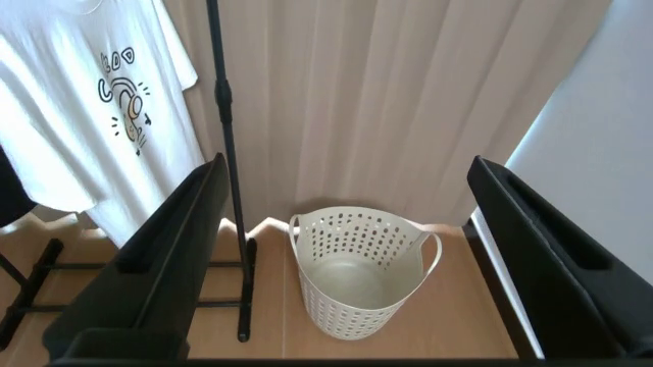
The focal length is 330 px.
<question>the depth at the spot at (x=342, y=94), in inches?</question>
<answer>38.6 in</answer>
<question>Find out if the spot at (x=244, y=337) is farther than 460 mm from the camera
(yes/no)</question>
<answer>Yes</answer>
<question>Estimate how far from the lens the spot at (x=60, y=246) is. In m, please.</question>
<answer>1.241 m</answer>
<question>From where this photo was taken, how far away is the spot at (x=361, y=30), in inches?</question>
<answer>33.6 in</answer>
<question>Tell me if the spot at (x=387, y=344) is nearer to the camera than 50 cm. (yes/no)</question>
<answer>No</answer>
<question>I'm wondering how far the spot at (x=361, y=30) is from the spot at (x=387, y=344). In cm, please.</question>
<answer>96.6 cm</answer>
